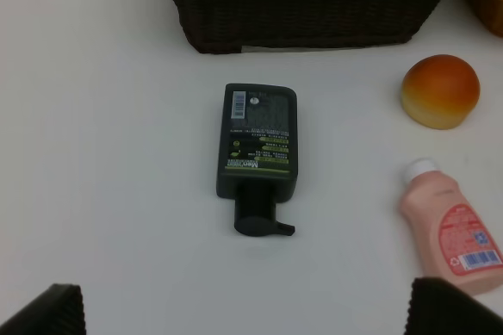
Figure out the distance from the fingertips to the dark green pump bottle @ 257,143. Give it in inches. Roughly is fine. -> Roughly 12 inches.
